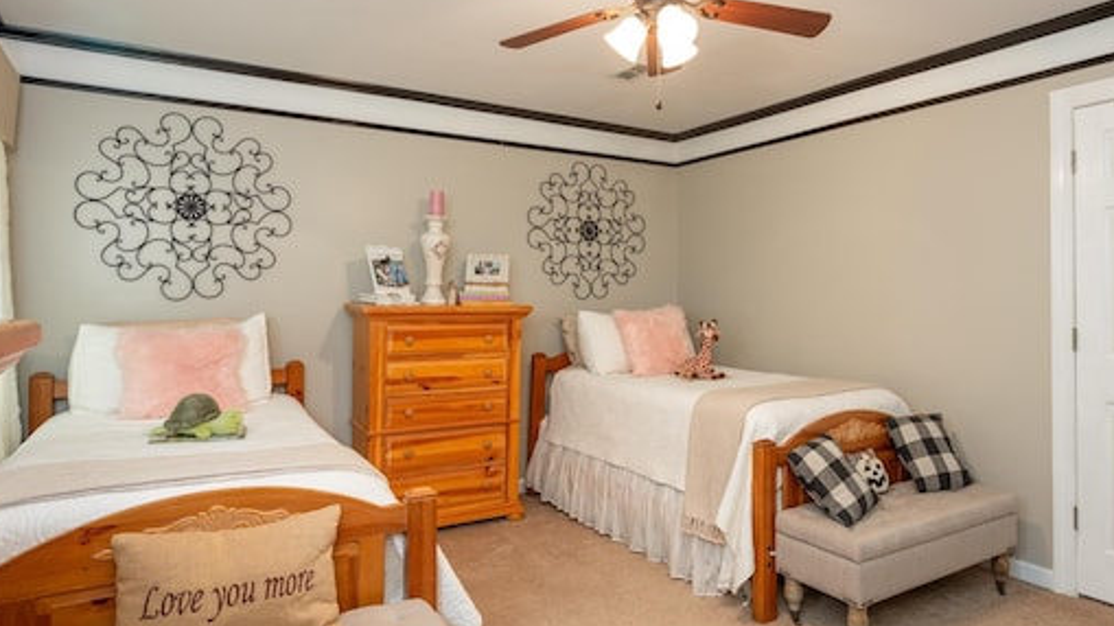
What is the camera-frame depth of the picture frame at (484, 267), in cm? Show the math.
Edges: (464, 269), (509, 269)
Actual span across the line of sight: about 26.8 cm
Apparent span = 509 - 464 = 45 px
Focal length: about 750 px
Depth = focal length * actual span / apparent span = 750 * 26.8 / 45 = 446.7 cm
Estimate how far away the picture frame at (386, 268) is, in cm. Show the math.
Edges: (388, 246), (388, 297)
Actual span across the line of sight: about 27.2 cm
Apparent span = 297 - 246 = 51 px
Depth = focal length * actual span / apparent span = 750 * 27.2 / 51 = 400.0 cm
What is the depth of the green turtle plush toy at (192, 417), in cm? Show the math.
Edges: (151, 432), (246, 432)
Actual span across the line of sight: about 33.0 cm
Apparent span = 246 - 151 = 95 px
Depth = focal length * actual span / apparent span = 750 * 33.0 / 95 = 260.5 cm
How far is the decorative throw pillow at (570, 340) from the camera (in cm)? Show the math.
Edges: (566, 315), (575, 366)
Actual span across the line of sight: about 32.1 cm
Apparent span = sqrt((575 - 566)^2 + (366 - 315)^2) = 52 px
Depth = focal length * actual span / apparent span = 750 * 32.1 / 52 = 463.0 cm
